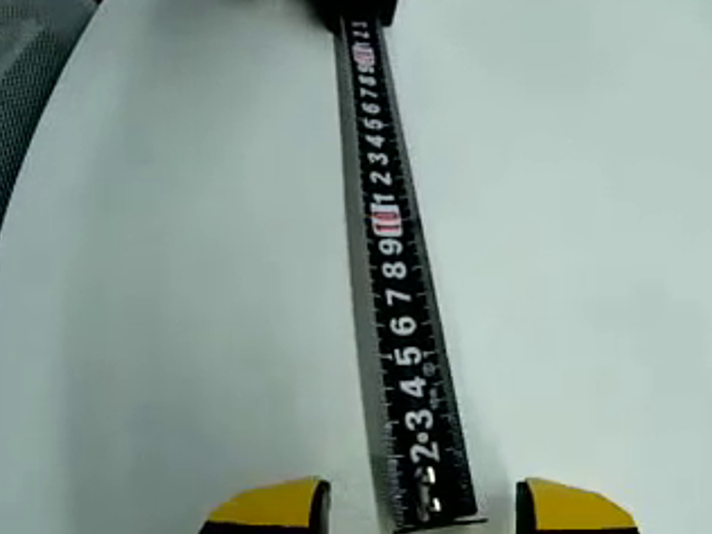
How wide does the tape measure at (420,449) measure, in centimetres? 3
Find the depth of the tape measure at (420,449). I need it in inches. 5
